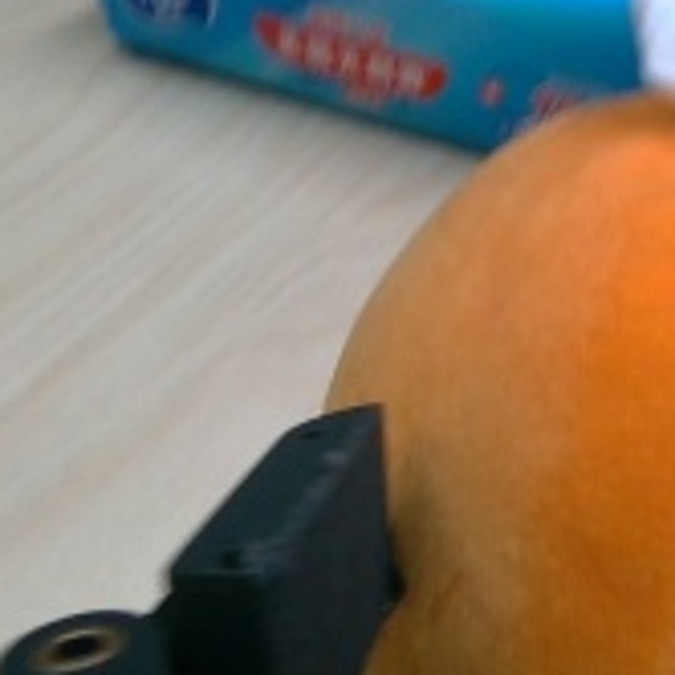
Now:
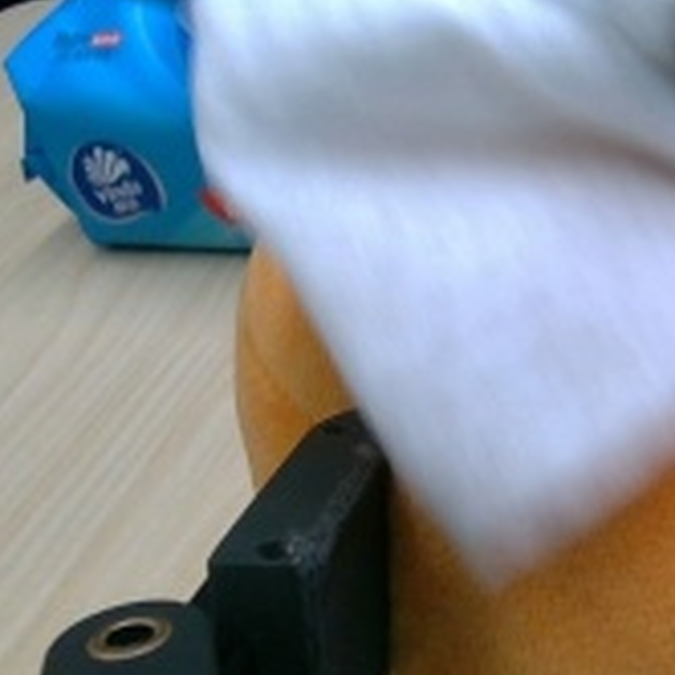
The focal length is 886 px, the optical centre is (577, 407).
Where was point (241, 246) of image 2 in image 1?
[284, 85]
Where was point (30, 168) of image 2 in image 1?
out of view
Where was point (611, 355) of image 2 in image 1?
moved
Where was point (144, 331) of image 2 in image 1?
[161, 144]
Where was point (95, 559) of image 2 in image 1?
[75, 363]
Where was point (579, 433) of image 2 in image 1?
moved
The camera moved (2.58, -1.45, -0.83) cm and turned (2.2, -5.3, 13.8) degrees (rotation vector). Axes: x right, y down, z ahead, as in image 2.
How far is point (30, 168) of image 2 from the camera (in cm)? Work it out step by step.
Same point in image 1: out of view, so can't triangulate
Depth by eye ≈ 29.4 cm
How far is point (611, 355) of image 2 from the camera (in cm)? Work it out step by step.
Same point in image 1: it moved, so can't triangulate
Depth by eye ≈ 8.9 cm
